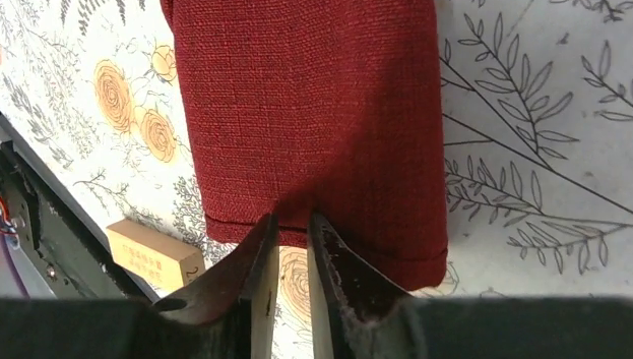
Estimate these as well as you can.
[request] What's the z-distance of pixel x=497, y=83 from the camera? (Unit: cm) Tell me briefly.
[reply] 11.1 cm.
[request] Which lies at the greater depth: pixel x=133, y=229 or pixel x=237, y=316? Tell me briefly.
[reply] That would be pixel x=133, y=229.
[request] Tell me which of pixel x=191, y=141 and pixel x=270, y=91 is more distant from the lens. Tell me briefly.
[reply] Pixel x=191, y=141 is deeper.
[request] How far back from the lens is pixel x=581, y=193? (Unit: cm) Tell me briefly.
[reply] I'd estimate 10.8 cm.
[request] Give me the direct distance from pixel x=191, y=141 to pixel x=133, y=229. (Unit: cm) Tell me briefly.
[reply] Approximately 11.3 cm.
[request] Pixel x=627, y=177 is how far from the camera? (Unit: cm) Tell me briefly.
[reply] 10.1 cm from the camera.
